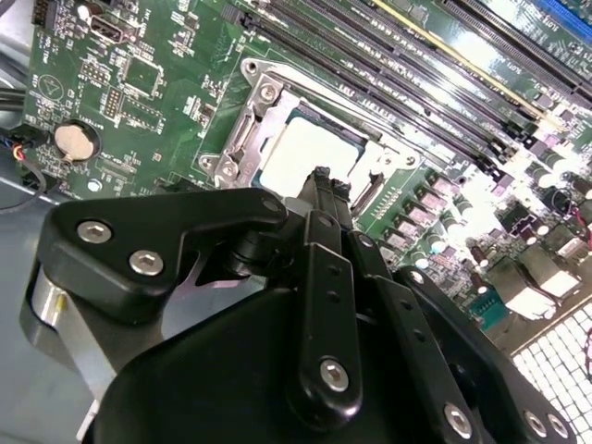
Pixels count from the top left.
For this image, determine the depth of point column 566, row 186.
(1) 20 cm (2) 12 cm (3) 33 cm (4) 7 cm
1
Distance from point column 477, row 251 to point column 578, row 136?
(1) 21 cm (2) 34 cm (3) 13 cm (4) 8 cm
4
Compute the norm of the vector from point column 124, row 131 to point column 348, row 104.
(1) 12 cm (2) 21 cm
1
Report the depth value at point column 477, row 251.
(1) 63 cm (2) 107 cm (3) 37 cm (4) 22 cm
4
